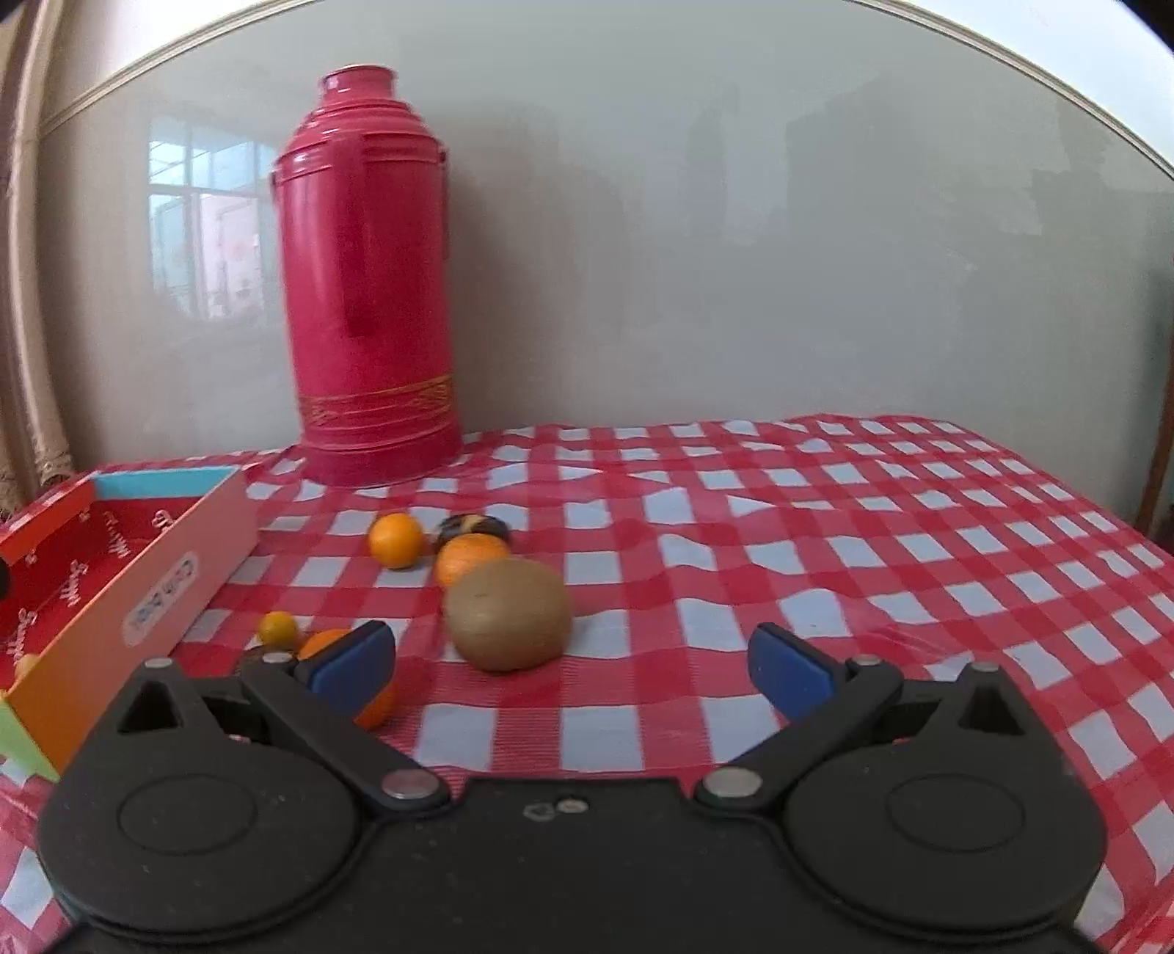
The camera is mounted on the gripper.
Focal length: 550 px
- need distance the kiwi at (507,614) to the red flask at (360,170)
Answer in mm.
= 314
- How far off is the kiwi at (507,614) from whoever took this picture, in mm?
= 222
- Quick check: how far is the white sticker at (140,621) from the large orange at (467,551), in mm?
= 180
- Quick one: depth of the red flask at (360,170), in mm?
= 310
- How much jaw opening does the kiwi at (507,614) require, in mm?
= 55
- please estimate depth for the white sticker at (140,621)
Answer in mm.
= 205
